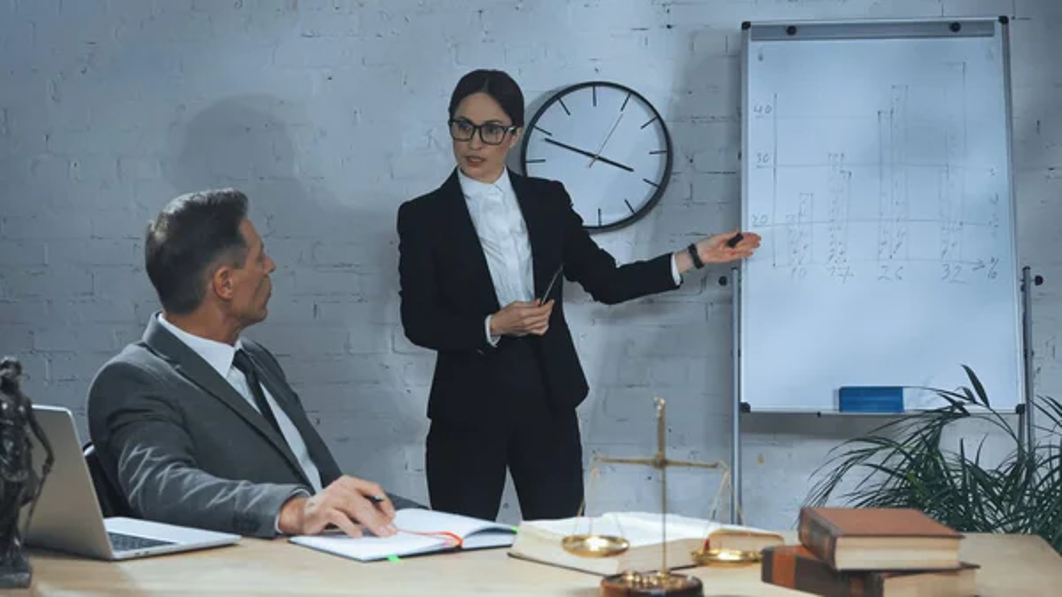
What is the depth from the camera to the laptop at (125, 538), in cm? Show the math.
Edges: (22, 537), (240, 537)
Physical size across the view ≈ 29.1 cm
Apparent size = 240 - 22 = 218 px
Focal length ≈ 1450 px
Depth = focal length · physical size / apparent size = 1450 · 29.1 / 218 = 193.6 cm
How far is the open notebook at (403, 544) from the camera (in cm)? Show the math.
Edges: (299, 545), (505, 524)
Physical size across the view ≈ 29.3 cm
Apparent size = √((505 - 299)² + (545 - 524)²) = 207 px
Depth = focal length · physical size / apparent size = 1450 · 29.3 / 207 = 205.2 cm
